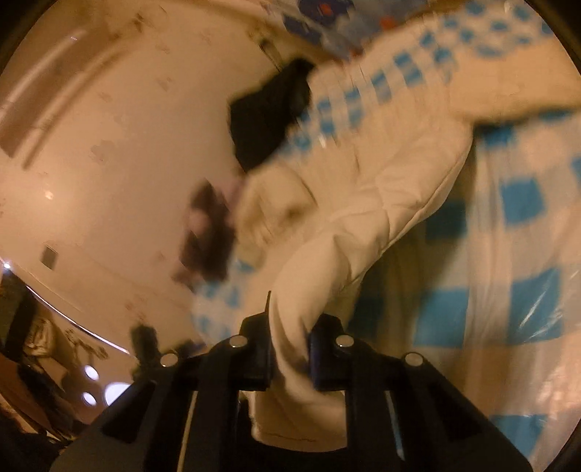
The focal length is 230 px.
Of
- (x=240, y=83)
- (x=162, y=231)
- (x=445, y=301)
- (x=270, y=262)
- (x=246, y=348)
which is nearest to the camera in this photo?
(x=246, y=348)

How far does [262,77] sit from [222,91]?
0.785 feet

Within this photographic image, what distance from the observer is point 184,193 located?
2.972ft

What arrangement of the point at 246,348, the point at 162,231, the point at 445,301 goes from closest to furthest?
the point at 246,348 → the point at 445,301 → the point at 162,231

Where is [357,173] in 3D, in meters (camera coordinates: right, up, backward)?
(0.125, 0.119, -0.403)

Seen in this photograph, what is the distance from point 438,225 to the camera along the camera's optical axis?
0.21 meters

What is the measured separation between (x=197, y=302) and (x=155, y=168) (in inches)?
24.90

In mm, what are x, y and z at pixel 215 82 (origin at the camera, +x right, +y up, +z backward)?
(-435, 896, -1039)

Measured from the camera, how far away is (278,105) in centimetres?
82.9

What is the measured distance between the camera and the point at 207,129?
0.99 metres

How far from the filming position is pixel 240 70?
1.10 meters

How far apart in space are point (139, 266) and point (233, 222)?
48.2cm

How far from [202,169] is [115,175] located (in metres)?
0.42

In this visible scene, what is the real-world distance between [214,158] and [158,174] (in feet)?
0.91

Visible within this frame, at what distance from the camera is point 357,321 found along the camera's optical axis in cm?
24.9

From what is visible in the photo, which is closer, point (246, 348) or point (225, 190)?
point (246, 348)

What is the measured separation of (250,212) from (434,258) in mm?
403

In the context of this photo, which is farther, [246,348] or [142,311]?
[142,311]

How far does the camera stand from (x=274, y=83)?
857 millimetres

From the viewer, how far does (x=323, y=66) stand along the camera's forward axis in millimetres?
825

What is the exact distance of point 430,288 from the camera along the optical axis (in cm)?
19.3

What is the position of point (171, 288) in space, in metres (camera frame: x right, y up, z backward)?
(-0.496, -0.214, -0.827)

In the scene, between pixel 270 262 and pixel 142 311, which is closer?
pixel 270 262
